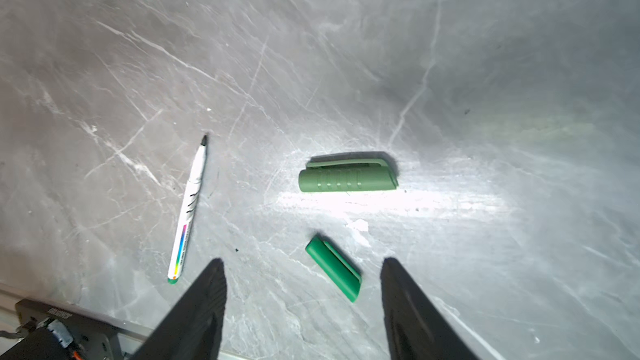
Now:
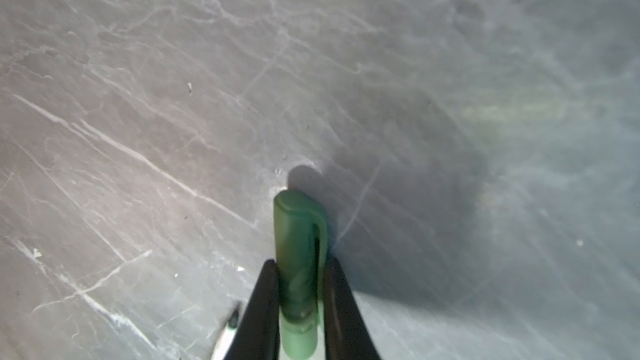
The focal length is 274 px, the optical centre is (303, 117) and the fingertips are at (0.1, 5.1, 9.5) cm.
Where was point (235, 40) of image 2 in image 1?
out of view
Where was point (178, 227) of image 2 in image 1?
[177, 89]
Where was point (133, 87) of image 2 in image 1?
[160, 8]
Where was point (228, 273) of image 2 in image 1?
[202, 114]
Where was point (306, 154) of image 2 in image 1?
[238, 32]
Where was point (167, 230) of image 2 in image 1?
[171, 93]
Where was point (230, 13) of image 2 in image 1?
out of view
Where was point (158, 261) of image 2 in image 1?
[166, 115]
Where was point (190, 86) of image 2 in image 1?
[187, 3]
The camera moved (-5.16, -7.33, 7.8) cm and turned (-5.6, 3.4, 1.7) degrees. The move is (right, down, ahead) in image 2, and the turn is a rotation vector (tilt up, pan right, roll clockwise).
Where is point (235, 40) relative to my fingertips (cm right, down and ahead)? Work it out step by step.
In image 1: out of view, so can't triangulate
Depth ≈ 7.8 cm
Right of the camera ≈ -1.9 cm
Down from the camera ≈ -2.0 cm
Offset = (right, down, depth) - fingertips = (-1.9, -2.0, 7.8) - (0.1, 5.1, 9.5) = (-2.0, -7.1, -1.7) cm
Is that point where the fingertips would close? no
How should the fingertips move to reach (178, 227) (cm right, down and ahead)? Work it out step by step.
In image 1: (177, 89)
Lens distortion: small
With the camera's turn undone = (177, 89) rotated by (5.6, -3.4, -1.7) degrees = (153, 64)
Disparity in y = 64 - 227 = -163 px
Pixels from centre = 64 - 117 = -53 px
Depth = (focal length · move down - pixels from centre · move ahead) / disparity = (274 · (-7.33) - (-53) · 7.8) / (-163) = (-2008.42 - (-413.4)) / (-163) = -1595.02 / (-163) = 9.8 cm
Right of the camera ≈ -4.5 cm
Down from the camera ≈ 3.7 cm
Offset = (right, down, depth) - fingertips = (-4.5, 3.7, 9.8) - (0.1, 5.1, 9.5) = (-4.6, -1.4, 0.3) cm
Is that point where the fingertips would close? maybe
